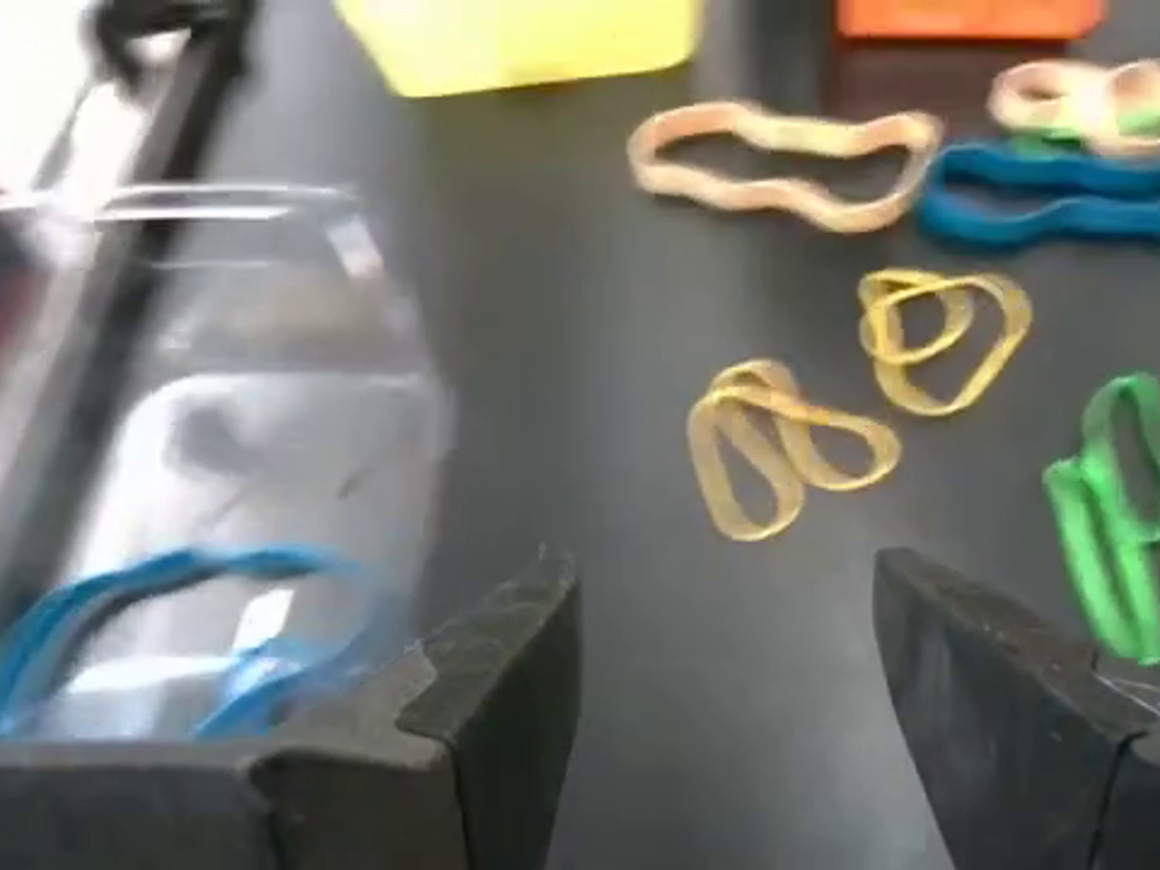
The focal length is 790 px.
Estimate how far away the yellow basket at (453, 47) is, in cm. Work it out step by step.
True size ≈ 17.3 cm
Edges: (368, 48), (692, 48)
Size in pixels = 692 − 368 = 324 px
Depth = focal length × true size ÷ size in pixels = 790 × 17.3 ÷ 324 = 42.2 cm
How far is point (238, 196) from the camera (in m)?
0.42
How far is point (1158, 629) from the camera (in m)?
0.28
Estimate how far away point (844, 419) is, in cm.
33.2
